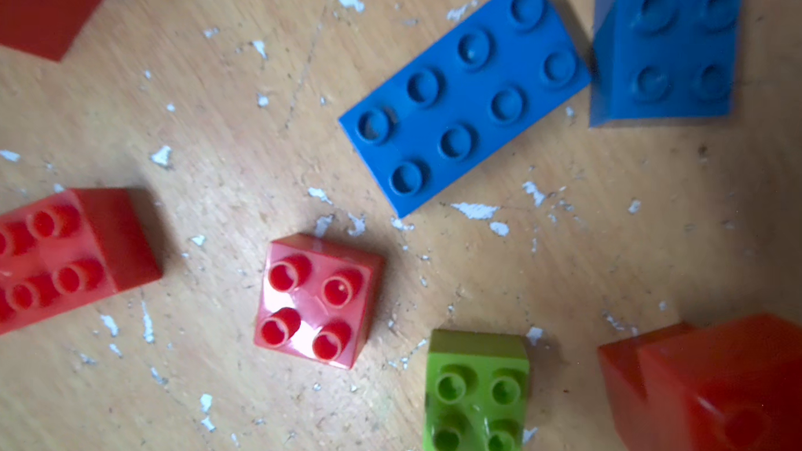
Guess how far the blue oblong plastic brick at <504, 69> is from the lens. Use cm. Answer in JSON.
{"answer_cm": 10.4}

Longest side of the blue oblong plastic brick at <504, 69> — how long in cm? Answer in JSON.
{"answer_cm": 6.2}

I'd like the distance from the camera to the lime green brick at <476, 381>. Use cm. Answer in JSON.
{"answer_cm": 11.9}

